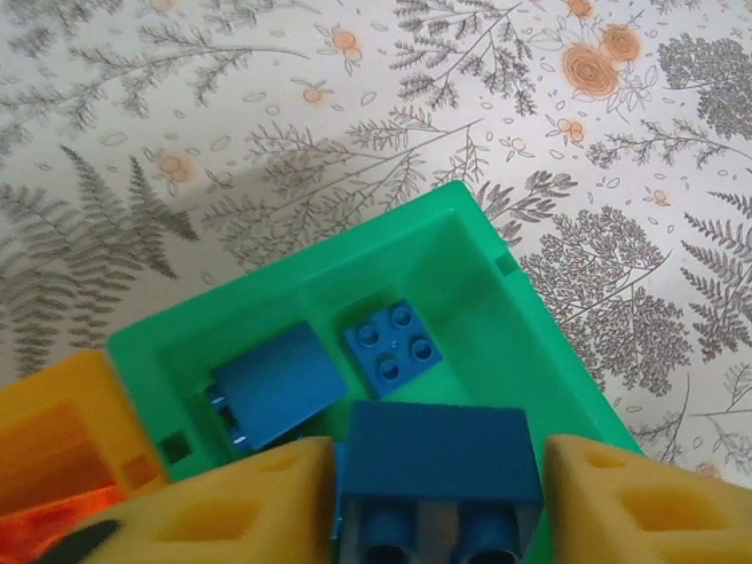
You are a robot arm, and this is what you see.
Moving forward 5 centimeters along where it's aimed, does the hand stay short of the green container seen at column 534, row 337? Return a boolean.
True
For the fingers to point straight at the blue lego seen at column 440, row 455, how much horizontal and vertical travel is needed in centimeters?
Left by 0.0 centimeters, then up by 0.8 centimeters.
left or right for the green container seen at column 534, row 337
Right.
